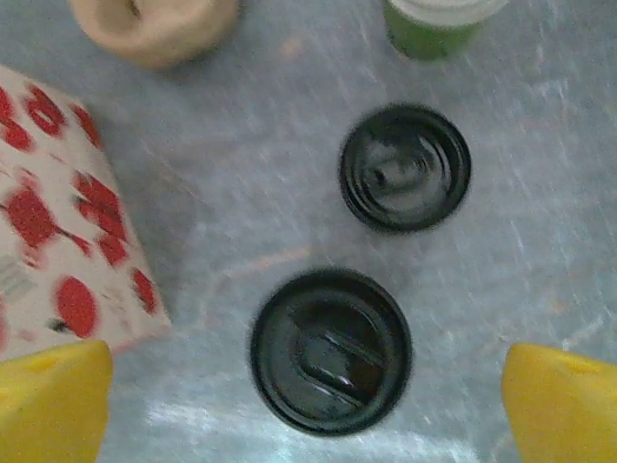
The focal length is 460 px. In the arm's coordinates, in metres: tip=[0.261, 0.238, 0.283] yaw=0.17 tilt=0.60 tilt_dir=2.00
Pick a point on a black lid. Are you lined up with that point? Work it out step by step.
Black lid: at (330, 343)
Going straight down, the gripper lands at: (358, 295)
Gap right in the picture ≈ -0.014 m
Gap up in the picture ≈ -0.025 m
Picture right, in the arm's axes = (cos(yaw), sin(yaw)) = (cos(0.17), sin(0.17)) = (0.986, 0.169)
Picture up, in the arm's axes = (-sin(yaw), cos(yaw)) = (-0.169, 0.986)
Move = gap right × picture right + gap up × picture up = -0.014 × (0.986, 0.169) + (-0.025) × (-0.169, 0.986) = (-0.010, -0.027) m
Goal = tip + move = (0.261, 0.238) + (-0.010, -0.027) = (0.251, 0.211) m
Distance to move = √((-0.010)² + (-0.027)²) = 0.029 m
Lined up (within 0.02 m)? 0.029 ≥ 0.02, so no
